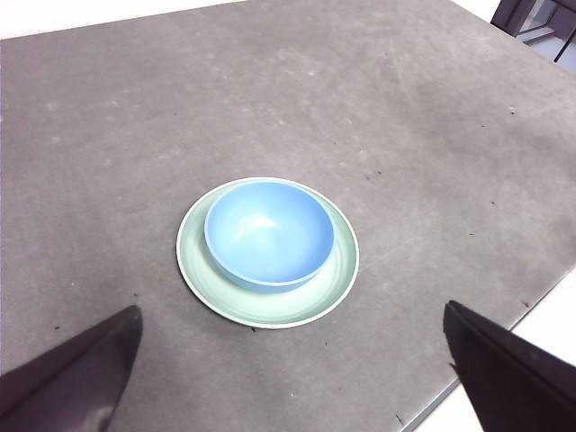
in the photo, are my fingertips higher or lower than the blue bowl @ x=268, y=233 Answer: The fingertips are lower in the photo.
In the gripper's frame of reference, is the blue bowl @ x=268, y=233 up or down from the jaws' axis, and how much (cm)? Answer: The gripper should go 11.6 cm down.
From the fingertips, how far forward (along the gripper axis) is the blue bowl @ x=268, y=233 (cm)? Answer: Roughly 33.7 cm ahead of the tips.
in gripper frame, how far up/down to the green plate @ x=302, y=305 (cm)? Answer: The gripper should go 16.5 cm down.
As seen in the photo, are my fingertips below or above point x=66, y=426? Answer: In the photo, the fingertips are above point x=66, y=426.
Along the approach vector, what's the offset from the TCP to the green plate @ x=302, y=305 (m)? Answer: Still 0.260 m.
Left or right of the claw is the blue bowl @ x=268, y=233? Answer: Left.
